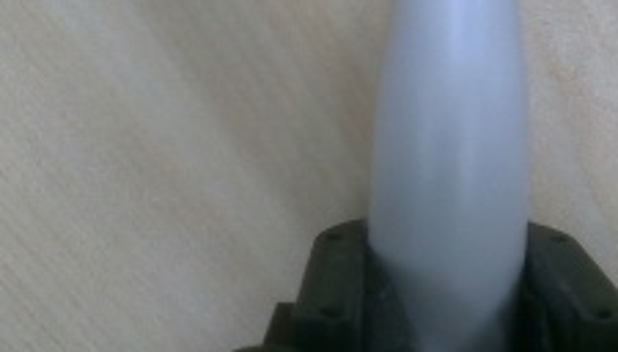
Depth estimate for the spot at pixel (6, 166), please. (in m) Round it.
Looks like 0.12 m.
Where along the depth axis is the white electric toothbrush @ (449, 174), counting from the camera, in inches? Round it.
Depth: 3 in.
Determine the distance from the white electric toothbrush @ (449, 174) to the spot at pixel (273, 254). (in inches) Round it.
My estimate is 2 in.
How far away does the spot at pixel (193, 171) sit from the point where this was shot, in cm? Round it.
Close to 12 cm.
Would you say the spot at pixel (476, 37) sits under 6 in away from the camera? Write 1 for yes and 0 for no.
1
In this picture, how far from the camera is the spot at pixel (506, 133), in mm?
About 78 mm.
